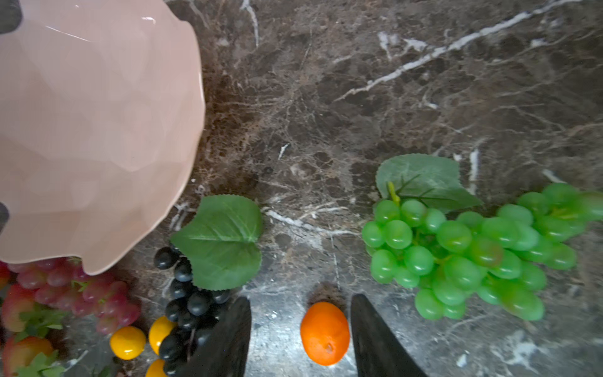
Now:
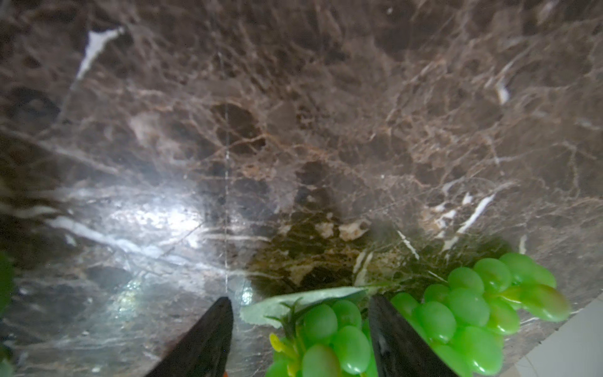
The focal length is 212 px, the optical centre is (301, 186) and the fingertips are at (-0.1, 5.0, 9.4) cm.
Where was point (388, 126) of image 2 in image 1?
[381, 138]
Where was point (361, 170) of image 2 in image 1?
[378, 160]
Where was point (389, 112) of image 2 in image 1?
[379, 133]
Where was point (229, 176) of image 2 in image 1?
[323, 179]
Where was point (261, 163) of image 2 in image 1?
[333, 170]
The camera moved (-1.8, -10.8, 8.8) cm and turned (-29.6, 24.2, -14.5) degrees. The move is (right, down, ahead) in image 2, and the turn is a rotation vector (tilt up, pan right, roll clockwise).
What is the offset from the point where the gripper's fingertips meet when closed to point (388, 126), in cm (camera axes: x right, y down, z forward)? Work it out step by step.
In image 1: (381, 138)
Lens distortion: small
With the camera's turn undone = (381, 138) rotated by (29.6, -24.2, 14.5) degrees = (322, 22)
Disparity in y = 22 - 126 = -104 px
Pixels from centre = 22 - 186 = -164 px
Depth = (focal length · move down - pixels from centre · move ahead) / disparity = (212 · (-10.8) - (-164) · 8.8) / (-104) = (-2289.6 - (-1443.2)) / (-104) = -846.4 / (-104) = 8.1 cm
Right of the camera = (x - centre x) · depth / focal length = (388 - 301) · 8.1 / 212 = 3.3 cm
Down from the camera = (y - centre y) · depth / focal length = (126 - 186) · 8.1 / 212 = -2.3 cm
Offset = (right, down, depth) - fingertips = (3.3, -2.3, 8.1) - (-0.1, 5.0, 9.4) = (3.4, -7.3, -1.3) cm
Between the fingers? no
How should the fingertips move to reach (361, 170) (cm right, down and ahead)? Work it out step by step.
In image 1: (378, 160)
Lens distortion: small
With the camera's turn undone = (378, 160) rotated by (29.6, -24.2, 14.5) degrees = (310, 49)
Disparity in y = 49 - 170 = -121 px
Pixels from centre = 49 - 186 = -137 px
Depth = (focal length · move down - pixels from centre · move ahead) / disparity = (212 · (-10.8) - (-137) · 8.8) / (-121) = (-2289.6 - (-1205.6)) / (-121) = -1084 / (-121) = 9.0 cm
Right of the camera = (x - centre x) · depth / focal length = (361 - 301) · 9.0 / 212 = 2.5 cm
Down from the camera = (y - centre y) · depth / focal length = (170 - 186) · 9.0 / 212 = -0.7 cm
Offset = (right, down, depth) - fingertips = (2.5, -0.7, 9.0) - (-0.1, 5.0, 9.4) = (2.6, -5.7, -0.4) cm
Between the fingers? no
